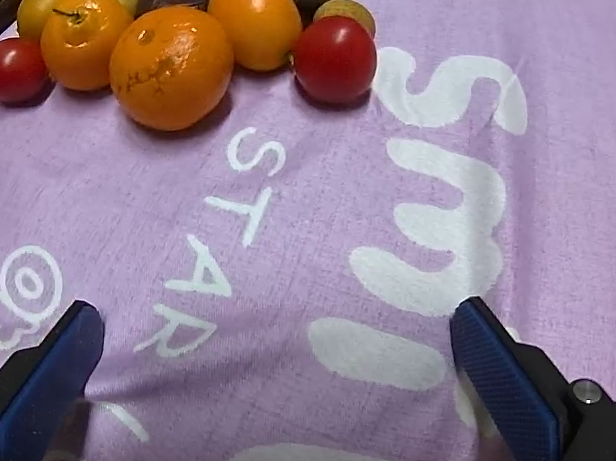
If a push sent the red tomato seen at (336, 51) sliding toward the big mandarin seen at (172, 63), which direction would it head from the camera's viewpoint, left or right?
A) right B) left
B
Which side of the red tomato seen at (336, 51), left or right as the camera sees it, would you poke so that it slides farther from the big mandarin seen at (172, 63)?
A) right B) left
B
